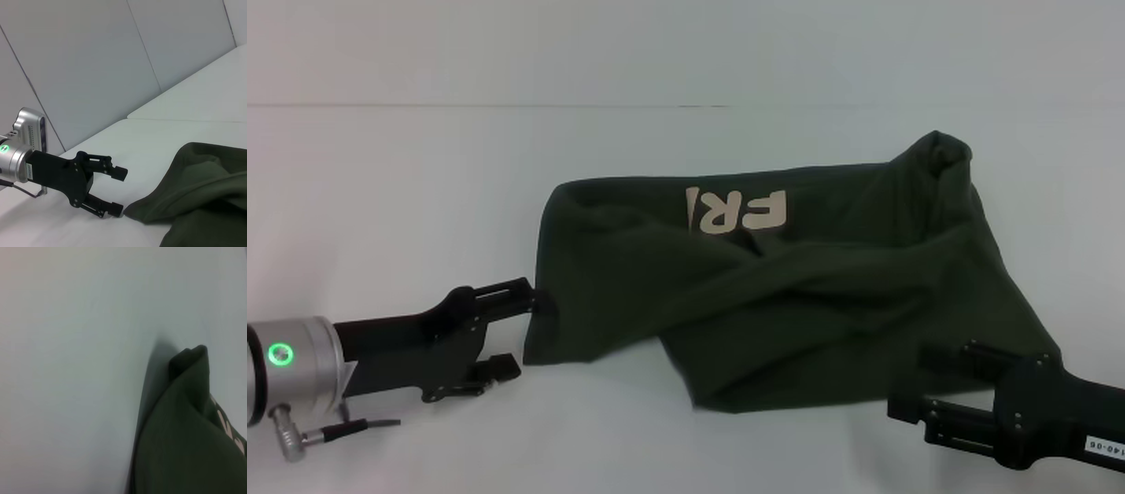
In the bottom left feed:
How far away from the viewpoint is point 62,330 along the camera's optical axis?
6.40 inches

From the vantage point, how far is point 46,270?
157 mm

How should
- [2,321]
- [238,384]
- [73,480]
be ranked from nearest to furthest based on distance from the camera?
[2,321] < [73,480] < [238,384]

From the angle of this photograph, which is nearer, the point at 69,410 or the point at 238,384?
the point at 69,410

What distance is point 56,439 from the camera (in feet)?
0.494

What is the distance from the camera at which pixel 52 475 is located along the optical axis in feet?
0.476

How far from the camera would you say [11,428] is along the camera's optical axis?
12.7 cm

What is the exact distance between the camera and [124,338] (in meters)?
0.225

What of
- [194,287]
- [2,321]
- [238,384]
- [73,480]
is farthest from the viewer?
[238,384]

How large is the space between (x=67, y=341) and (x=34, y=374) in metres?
0.031

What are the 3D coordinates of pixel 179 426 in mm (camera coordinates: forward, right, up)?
(254, 45, -45)

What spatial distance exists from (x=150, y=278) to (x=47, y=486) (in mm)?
206

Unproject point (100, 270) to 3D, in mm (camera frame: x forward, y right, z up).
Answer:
(205, -15, 65)

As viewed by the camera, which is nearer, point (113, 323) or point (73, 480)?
point (73, 480)

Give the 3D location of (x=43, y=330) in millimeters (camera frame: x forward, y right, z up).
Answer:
(150, -39, 20)

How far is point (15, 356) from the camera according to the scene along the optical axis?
0.438 feet

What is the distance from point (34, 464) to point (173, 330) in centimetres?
22.4

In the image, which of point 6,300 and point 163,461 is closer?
point 6,300

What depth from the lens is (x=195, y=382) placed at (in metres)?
0.261

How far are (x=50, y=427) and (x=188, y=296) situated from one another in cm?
29.2

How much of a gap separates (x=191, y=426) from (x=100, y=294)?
5.18 inches

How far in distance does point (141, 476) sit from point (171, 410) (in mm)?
61

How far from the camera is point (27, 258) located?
0.480 feet
